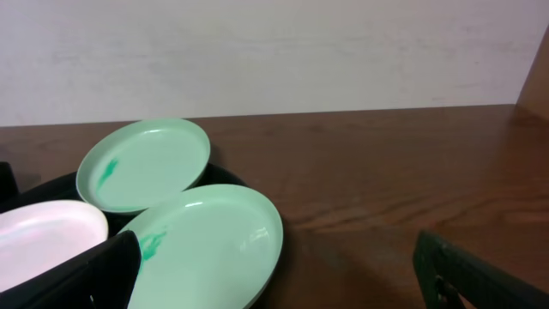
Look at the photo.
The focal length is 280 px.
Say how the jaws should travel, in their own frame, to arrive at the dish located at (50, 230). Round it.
27 cm left / 15 cm down / 19 cm forward
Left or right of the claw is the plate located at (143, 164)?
Left
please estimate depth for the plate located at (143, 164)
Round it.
42 cm
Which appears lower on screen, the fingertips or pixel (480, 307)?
Pixel (480, 307)
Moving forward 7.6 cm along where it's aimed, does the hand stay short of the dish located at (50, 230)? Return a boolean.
True
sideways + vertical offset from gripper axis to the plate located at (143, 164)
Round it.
20 cm left / 12 cm down
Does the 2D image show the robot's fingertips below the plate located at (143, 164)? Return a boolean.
True
